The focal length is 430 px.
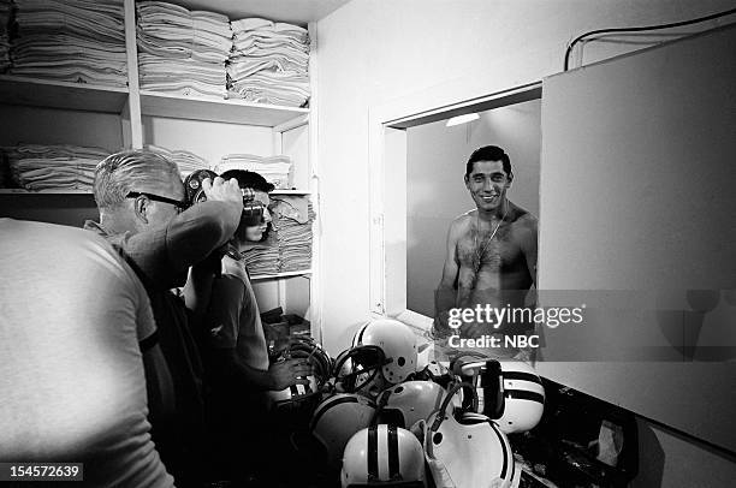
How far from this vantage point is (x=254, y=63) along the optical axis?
7.26ft

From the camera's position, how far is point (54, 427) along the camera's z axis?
0.59 m

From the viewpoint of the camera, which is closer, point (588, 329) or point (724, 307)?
point (724, 307)

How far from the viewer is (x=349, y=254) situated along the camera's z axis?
2229mm

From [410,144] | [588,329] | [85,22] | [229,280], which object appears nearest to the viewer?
[588,329]

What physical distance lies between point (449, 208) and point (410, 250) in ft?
1.56

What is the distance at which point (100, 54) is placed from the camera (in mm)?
1822

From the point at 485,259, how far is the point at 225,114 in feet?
5.08

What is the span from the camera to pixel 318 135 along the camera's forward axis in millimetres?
2389

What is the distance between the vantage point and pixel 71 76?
1.76 m

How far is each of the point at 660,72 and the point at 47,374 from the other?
1142 mm

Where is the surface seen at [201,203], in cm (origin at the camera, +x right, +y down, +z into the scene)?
(-42, -10, 110)

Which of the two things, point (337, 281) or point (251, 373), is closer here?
point (251, 373)

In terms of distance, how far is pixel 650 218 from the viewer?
0.87m

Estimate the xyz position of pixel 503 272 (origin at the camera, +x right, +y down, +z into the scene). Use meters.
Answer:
(0.61, 0.13, 1.97)

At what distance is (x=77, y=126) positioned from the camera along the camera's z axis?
6.76ft

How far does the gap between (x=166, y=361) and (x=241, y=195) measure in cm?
51

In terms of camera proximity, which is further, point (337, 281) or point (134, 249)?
point (337, 281)

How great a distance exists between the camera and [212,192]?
50.1 inches

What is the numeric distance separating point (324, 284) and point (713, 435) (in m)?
1.88

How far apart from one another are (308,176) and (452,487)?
1.78 metres

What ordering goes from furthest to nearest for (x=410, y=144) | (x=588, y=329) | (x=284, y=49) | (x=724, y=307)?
(x=410, y=144) → (x=284, y=49) → (x=588, y=329) → (x=724, y=307)

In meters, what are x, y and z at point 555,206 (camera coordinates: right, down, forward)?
(0.45, -0.09, 1.05)
